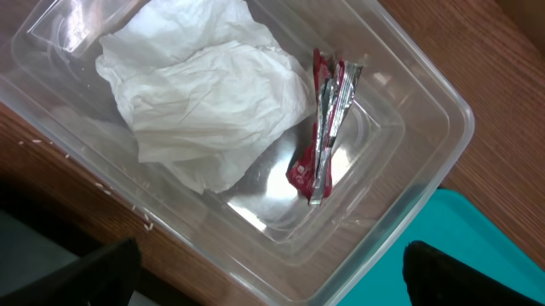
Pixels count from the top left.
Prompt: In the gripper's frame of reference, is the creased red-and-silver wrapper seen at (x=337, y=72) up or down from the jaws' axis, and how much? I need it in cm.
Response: up by 3.8 centimetres

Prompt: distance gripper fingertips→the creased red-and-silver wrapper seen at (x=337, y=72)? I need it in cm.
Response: approximately 14.1 centimetres

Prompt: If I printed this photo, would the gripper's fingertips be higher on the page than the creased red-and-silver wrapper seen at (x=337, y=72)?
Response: no

